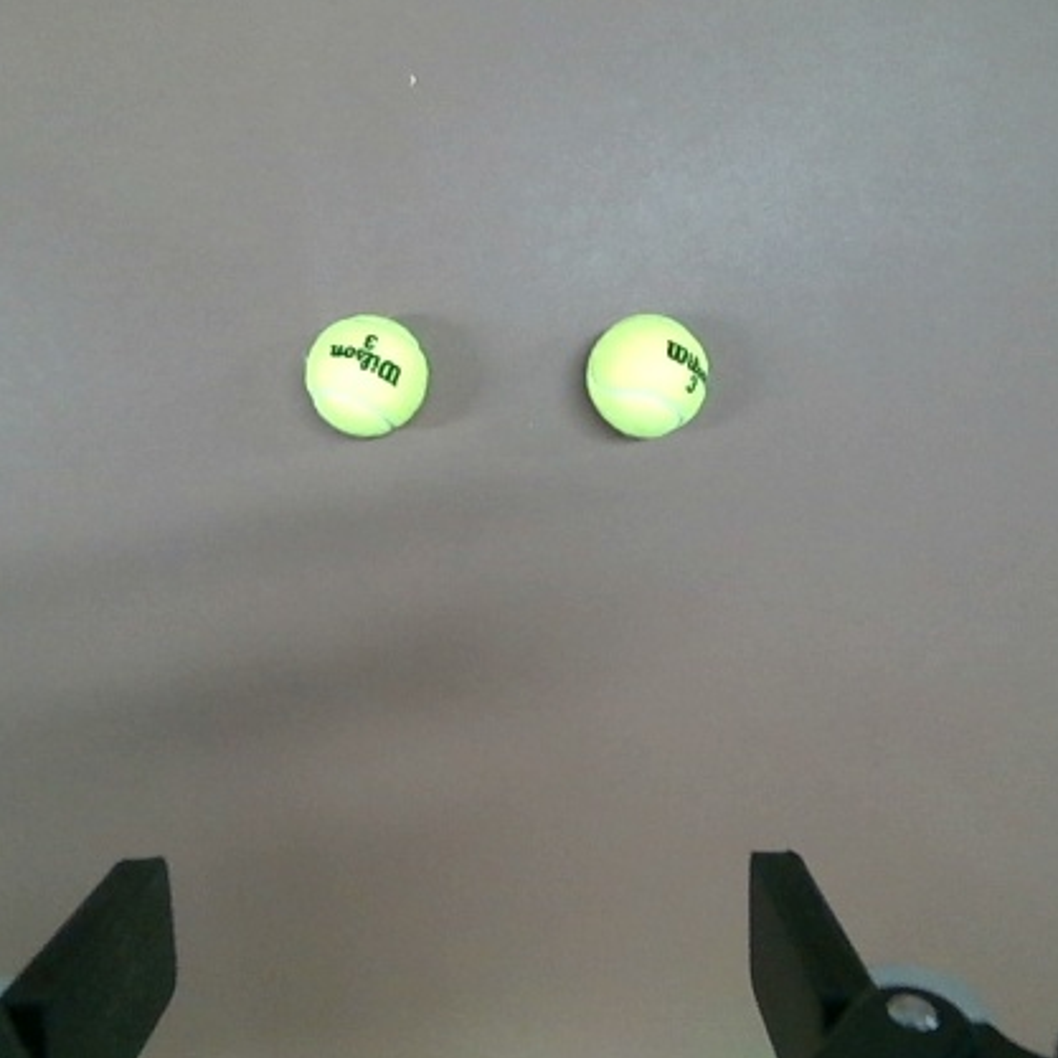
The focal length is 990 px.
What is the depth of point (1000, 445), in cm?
59.3
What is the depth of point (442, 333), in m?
0.587
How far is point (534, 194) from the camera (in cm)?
57.2
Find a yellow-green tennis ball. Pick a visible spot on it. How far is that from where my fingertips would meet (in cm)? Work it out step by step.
Where the fingertips would meet: at (461, 871), depth ≈ 16.4 cm
Yellow-green tennis ball: at (648, 364), depth ≈ 52.8 cm
Ahead = object depth − fingertip depth = 52.8 − 16.4 = 36.4 cm
Right of the fingertips ≈ 7.7 cm
Down from the fingertips ≈ -14.0 cm
Distance = √(ahead² + right² + down²) = √(36.4² + 7.7² + (-14.0)²) = 39.8 cm
